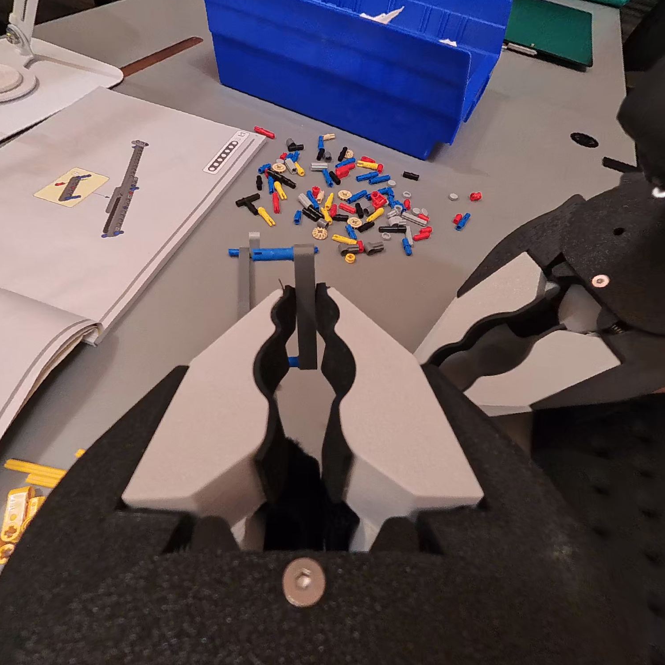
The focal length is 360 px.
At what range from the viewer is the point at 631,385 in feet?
0.513

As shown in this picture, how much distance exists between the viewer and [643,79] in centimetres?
10.2

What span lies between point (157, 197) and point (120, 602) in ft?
1.018

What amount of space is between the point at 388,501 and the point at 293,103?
44.7 cm

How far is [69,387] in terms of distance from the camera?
0.196m

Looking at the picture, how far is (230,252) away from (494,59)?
42.5cm

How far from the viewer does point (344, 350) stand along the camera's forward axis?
0.102m

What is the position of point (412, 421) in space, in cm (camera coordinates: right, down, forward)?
(1.7, 2.0, 8.1)

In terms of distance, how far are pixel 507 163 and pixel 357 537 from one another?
16.42 inches

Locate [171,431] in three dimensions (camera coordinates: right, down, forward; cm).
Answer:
(-3.5, 2.1, 7.4)

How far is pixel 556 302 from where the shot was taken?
0.667 ft

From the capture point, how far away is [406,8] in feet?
1.496

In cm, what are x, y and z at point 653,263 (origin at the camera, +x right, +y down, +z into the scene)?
(13.2, -2.8, 15.7)

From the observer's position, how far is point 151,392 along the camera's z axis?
0.084 m

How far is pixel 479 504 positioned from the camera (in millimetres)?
66

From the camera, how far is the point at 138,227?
0.879ft

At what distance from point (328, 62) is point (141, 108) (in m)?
0.199

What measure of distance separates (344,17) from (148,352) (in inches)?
13.12
